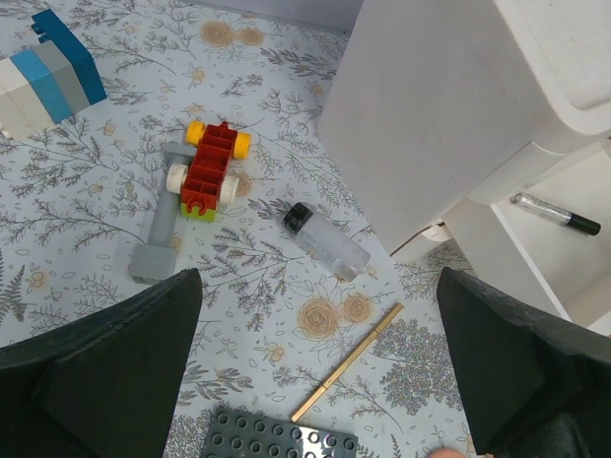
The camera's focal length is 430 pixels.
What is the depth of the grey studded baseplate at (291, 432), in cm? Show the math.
Physical span ≈ 11.3 cm
Opposite edges: (208, 432), (340, 432)
Span in the image = 340 − 208 = 132 px
Depth = focal length × physical span ÷ span in the image = 430 × 11.3 ÷ 132 = 36.8 cm
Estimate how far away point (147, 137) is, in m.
0.44
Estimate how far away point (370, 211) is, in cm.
45.0
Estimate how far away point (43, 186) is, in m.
0.40
